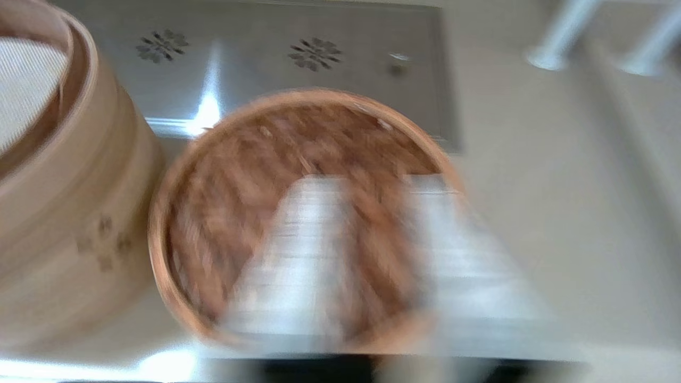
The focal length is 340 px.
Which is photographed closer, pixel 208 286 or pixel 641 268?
pixel 208 286

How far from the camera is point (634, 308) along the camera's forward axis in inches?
15.18

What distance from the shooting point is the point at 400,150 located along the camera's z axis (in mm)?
350

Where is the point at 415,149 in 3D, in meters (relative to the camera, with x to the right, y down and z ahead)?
(0.075, -0.044, 0.350)

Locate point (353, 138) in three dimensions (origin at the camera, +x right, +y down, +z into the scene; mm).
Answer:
(11, -57, 358)

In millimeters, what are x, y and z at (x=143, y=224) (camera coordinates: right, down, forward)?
(-205, 33, 352)

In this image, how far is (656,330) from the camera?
0.374m

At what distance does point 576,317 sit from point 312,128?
1.191 feet

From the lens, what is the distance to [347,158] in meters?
0.348

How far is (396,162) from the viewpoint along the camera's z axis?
0.344 metres

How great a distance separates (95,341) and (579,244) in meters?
0.566

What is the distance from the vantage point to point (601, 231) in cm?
43.4

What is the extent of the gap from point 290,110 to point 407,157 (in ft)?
0.446

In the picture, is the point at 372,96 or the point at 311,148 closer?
the point at 311,148

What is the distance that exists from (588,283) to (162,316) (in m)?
0.487

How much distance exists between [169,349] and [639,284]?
533 millimetres

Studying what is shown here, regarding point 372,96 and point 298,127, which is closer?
point 298,127

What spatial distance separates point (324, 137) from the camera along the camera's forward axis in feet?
1.178

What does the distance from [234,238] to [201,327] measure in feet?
0.252

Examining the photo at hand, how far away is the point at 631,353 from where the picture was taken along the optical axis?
1.192 ft

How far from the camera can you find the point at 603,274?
1.333 feet
